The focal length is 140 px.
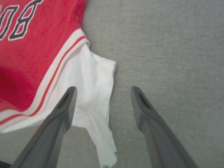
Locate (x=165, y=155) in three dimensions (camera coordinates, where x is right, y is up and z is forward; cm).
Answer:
(2.5, -3.3, 6.4)

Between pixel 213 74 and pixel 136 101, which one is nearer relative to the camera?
pixel 136 101

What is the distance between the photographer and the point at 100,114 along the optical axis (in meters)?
0.135

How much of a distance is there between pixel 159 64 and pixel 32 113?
0.484 ft

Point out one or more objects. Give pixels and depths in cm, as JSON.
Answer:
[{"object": "garment", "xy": [7, 56], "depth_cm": 16.6}, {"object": "grey cushion", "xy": [202, 40], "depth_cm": 14.4}]

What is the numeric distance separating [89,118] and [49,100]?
5.0cm

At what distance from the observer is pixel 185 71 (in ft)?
0.454

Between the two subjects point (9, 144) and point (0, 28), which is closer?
point (9, 144)

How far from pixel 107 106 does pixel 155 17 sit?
113 mm

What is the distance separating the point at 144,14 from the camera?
157mm

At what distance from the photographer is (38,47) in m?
0.162

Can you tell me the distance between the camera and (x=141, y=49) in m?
0.148

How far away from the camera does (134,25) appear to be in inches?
6.10

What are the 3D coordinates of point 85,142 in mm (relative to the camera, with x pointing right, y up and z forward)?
(-28, -60, 138)

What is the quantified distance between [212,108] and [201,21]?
0.299 ft

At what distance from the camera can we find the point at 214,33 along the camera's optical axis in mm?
144

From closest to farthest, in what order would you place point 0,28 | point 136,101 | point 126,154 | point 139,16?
point 136,101 < point 126,154 < point 139,16 < point 0,28

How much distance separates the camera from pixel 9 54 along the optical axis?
166mm
